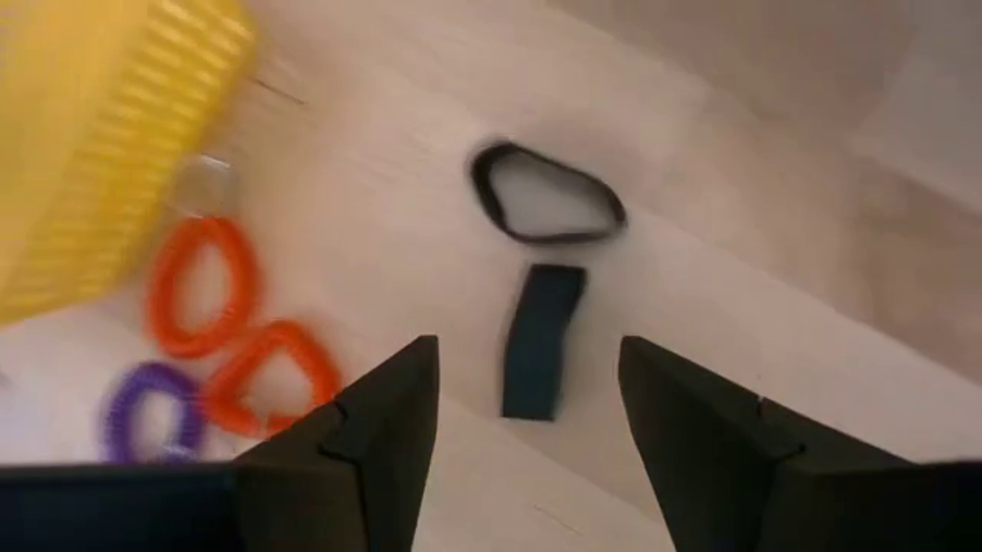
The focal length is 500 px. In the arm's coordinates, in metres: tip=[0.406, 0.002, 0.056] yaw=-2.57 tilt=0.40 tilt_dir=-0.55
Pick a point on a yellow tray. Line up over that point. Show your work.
Yellow tray: pixel (120, 68)
Spot straight below the gripper: (553, 325)
Offset right in the image ≈ -0.120 m
Offset up in the image ≈ 0.076 m
Image right, in the arm's axes = (cos(yaw), sin(yaw)) = (cos(-2.57), sin(-2.57)) = (-0.841, -0.541)
Image up, in the arm's axes = (-sin(yaw), cos(yaw)) = (0.541, -0.841)
Move = offset right × image right + offset up × image up = -0.120 × (-0.841, -0.541) + 0.076 × (0.541, -0.841) = (0.142, 0.001) m
Goal = tip + move = (0.406, 0.002) + (0.142, 0.001) = (0.548, 0.003) m
Distance to move = √(0.142² + 0.001²) = 0.142 m
Lined up to begin with (within 0.02 m)? 0.142 ≥ 0.02, so no
